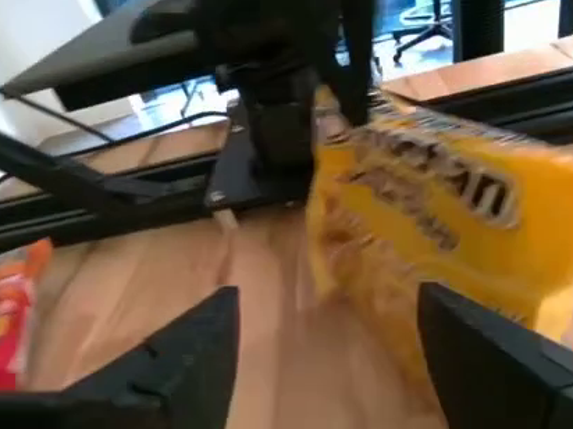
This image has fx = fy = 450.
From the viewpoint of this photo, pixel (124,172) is 38.5 centimeters away.
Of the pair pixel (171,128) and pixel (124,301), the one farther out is pixel (171,128).
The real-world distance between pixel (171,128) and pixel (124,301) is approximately 28.3 centimeters.
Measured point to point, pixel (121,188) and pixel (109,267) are 6.1 centimeters apart.
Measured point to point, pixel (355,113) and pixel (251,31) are 12.3 centimeters apart.
